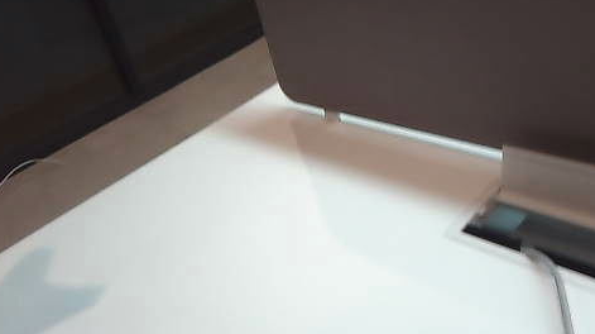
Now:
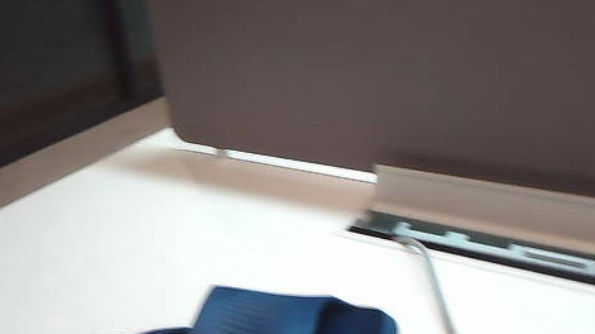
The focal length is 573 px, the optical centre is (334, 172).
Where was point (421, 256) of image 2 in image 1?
[551, 278]
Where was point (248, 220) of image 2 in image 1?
[351, 208]
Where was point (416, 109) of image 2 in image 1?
[556, 81]
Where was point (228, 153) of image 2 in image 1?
[340, 116]
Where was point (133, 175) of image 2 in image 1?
[242, 142]
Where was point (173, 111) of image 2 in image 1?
[278, 68]
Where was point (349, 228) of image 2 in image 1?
[467, 228]
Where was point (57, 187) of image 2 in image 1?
[170, 156]
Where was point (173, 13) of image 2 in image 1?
out of view
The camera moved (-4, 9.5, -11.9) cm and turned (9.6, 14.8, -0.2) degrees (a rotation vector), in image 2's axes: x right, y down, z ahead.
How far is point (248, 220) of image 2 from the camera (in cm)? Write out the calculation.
Match in image 1: (351, 208)
Lens distortion: small
Without the rotation = (351, 208) rotated by (-9.6, -14.8, 0.2) degrees = (198, 309)
Disparity in y = 309 - 220 = 89 px
Pixels from centre = 309 - 172 = 137 px
Depth = (focal length * move down - pixels from centre * move ahead) / disparity = (573 * 9.5 - 137 * (-11.9)) / 89 = (5443.5 - (-1630.3)) / 89 = 7073.8 / 89 = 79.5 cm
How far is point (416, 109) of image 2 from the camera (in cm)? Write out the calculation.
Match in image 1: (556, 81)
Lens distortion: small
Without the rotation = (556, 81) rotated by (-9.6, -14.8, 0.2) degrees = (396, 181)
Disparity in y = 181 - 109 = 72 px
Pixels from centre = 181 - 172 = 9 px
Depth = (focal length * move down - pixels from centre * move ahead) / disparity = (573 * 9.5 - 9 * (-11.9)) / 72 = (5443.5 - (-107.1)) / 72 = 5550.6 / 72 = 77.1 cm
